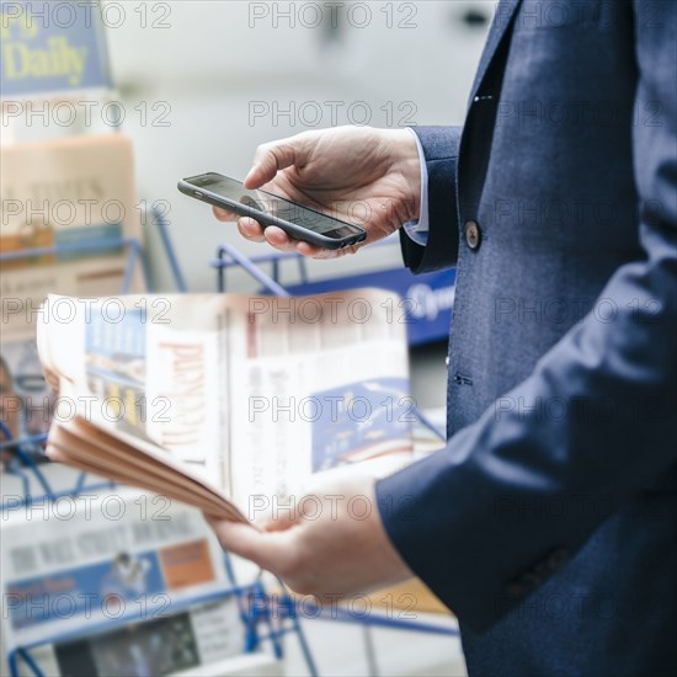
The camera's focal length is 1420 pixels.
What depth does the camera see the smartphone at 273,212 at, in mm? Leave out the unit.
1071
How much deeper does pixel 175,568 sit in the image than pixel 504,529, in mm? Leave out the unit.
744
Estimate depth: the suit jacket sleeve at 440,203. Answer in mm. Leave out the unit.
1134
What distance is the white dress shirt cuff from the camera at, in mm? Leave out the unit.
1149
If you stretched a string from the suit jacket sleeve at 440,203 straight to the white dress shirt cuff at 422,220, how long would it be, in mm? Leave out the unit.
23
